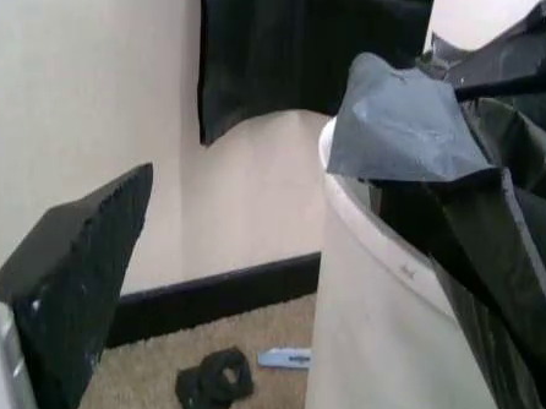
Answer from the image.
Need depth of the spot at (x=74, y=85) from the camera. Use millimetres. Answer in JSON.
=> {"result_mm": 363}
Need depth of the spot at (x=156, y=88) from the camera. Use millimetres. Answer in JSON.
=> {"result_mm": 400}
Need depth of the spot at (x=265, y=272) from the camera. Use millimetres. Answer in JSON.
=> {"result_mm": 553}
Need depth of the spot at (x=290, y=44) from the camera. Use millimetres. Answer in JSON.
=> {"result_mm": 447}
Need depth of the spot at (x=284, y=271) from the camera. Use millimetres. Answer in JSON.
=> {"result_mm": 571}
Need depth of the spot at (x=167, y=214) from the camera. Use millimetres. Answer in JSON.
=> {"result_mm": 457}
